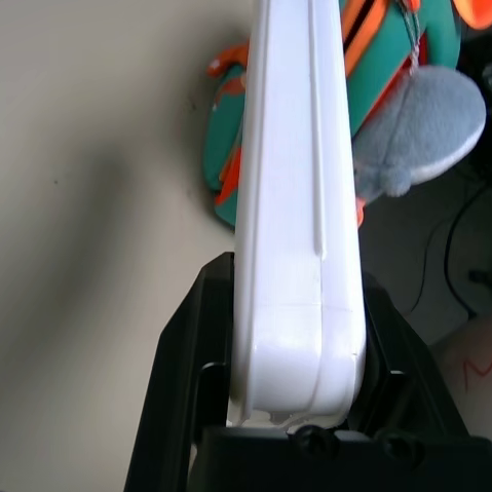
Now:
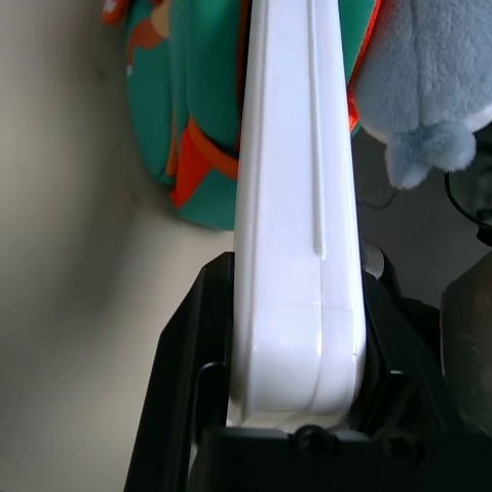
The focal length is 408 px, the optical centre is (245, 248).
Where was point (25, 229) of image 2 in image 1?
[114, 183]
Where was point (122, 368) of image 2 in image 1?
[145, 304]
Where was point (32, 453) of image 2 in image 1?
[61, 336]
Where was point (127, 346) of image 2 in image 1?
[155, 290]
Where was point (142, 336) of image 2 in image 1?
[168, 288]
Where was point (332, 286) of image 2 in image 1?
moved
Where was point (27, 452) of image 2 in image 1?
[58, 333]
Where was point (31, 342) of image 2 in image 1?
[89, 259]
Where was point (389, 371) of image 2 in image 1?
on the gripper
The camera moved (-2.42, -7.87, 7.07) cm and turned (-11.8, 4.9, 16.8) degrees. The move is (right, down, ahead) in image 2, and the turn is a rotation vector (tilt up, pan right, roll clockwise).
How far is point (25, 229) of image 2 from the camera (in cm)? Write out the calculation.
Match in image 1: (114, 183)
Lens distortion: small
Without the rotation = (114, 183) rotated by (11.8, -4.9, -16.8) degrees = (40, 141)
Disparity in y = 141 - 229 = -88 px
Pixels from centre = 141 - 248 = -107 px
Depth = (focal length × move down - pixels from centre × move ahead) / disparity = (408 × (-7.87) - (-107) × 7.07) / (-88) = (-3210.96 - (-756.49)) / (-88) = -2454.47 / (-88) = 27.9 cm
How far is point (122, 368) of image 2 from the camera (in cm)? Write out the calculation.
Match in image 1: (145, 304)
Lens distortion: small
Without the rotation = (145, 304) rotated by (11.8, -4.9, -16.8) degrees = (118, 253)
Disparity in y = 253 - 368 = -115 px
Pixels from centre = 253 - 248 = 5 px
Depth = (focal length × move down - pixels from centre × move ahead) / disparity = (408 × (-7.87) - 5 × 7.07) / (-115) = (-3210.96 - 35.35) / (-115) = -3246.31 / (-115) = 28.2 cm
